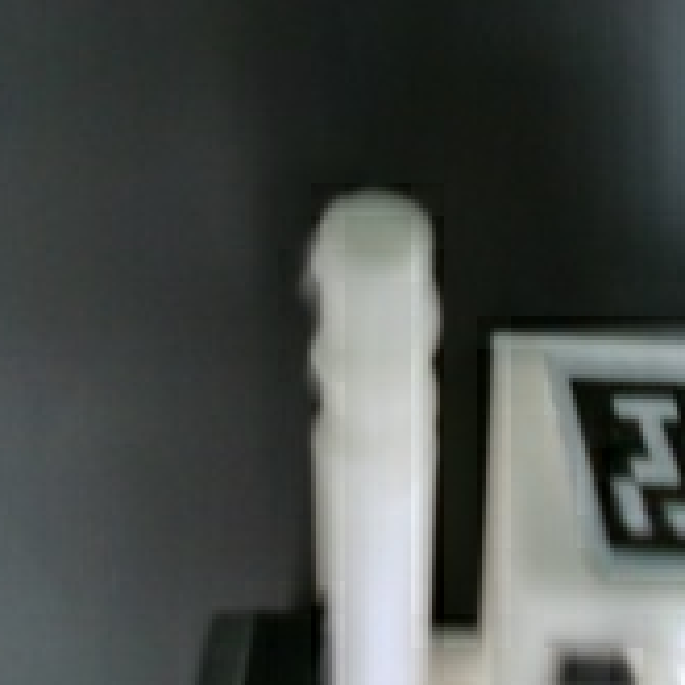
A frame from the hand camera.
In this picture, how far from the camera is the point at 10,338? 9.9 cm
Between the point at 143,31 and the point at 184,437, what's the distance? 3.6 cm
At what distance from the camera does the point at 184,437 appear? 10.3 cm
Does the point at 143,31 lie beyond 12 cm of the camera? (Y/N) N
